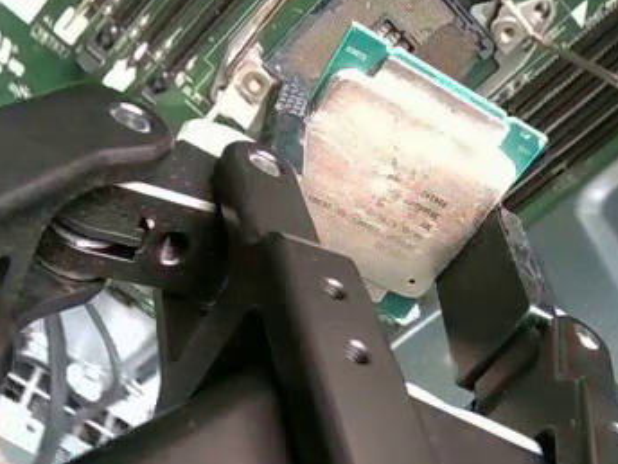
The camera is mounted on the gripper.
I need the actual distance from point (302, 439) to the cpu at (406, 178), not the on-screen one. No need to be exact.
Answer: The actual distance between point (302, 439) and the cpu at (406, 178) is close to 9cm.
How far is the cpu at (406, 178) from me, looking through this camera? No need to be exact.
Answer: Along the camera's viewing axis, the cpu at (406, 178) is 15cm out.
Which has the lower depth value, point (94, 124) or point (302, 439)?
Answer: Comparing point (94, 124) with point (302, 439), the nearer to the camera is point (302, 439).
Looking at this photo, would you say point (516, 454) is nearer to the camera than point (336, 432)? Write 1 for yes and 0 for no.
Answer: 0
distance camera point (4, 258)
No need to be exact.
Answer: The camera is separated from point (4, 258) by 9cm.
